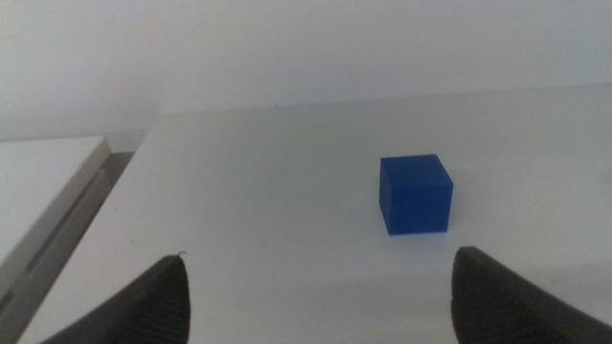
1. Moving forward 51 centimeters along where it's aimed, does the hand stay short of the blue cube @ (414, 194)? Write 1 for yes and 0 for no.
0
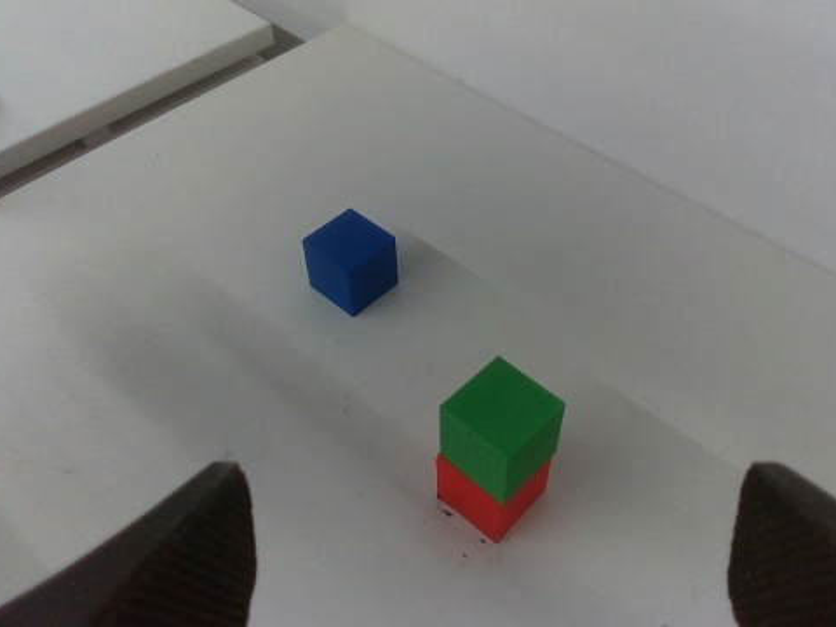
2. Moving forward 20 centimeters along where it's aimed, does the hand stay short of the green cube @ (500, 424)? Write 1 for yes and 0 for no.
1
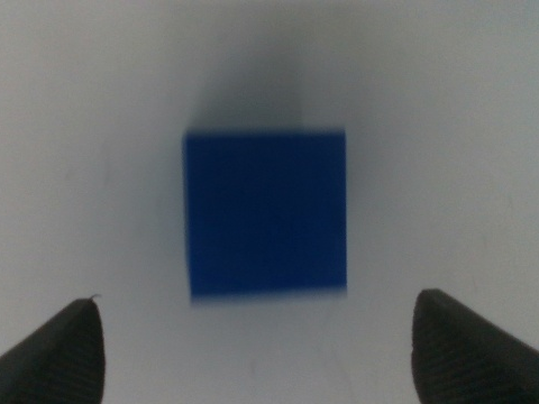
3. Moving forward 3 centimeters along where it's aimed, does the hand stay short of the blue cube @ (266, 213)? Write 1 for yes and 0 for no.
1
